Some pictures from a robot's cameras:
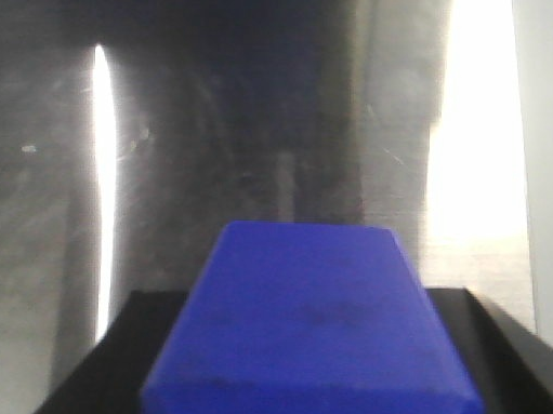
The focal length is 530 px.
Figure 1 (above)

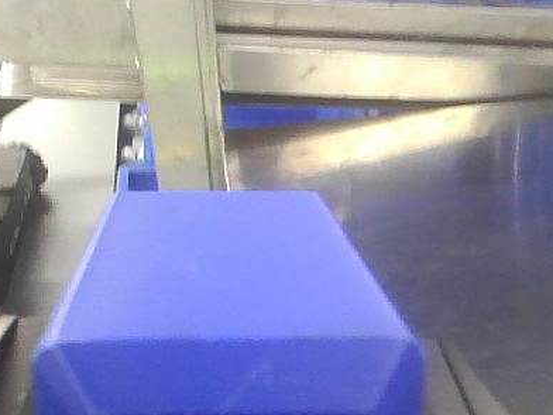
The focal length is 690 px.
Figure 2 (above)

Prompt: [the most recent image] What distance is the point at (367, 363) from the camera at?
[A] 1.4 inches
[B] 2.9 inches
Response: [B] 2.9 inches

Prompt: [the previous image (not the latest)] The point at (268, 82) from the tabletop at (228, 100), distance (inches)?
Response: 0.8 inches

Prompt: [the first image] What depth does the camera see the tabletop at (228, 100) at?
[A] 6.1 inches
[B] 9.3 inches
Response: [B] 9.3 inches

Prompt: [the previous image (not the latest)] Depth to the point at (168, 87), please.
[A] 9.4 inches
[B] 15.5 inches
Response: [A] 9.4 inches

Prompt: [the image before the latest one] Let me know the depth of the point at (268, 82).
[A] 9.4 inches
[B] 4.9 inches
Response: [A] 9.4 inches

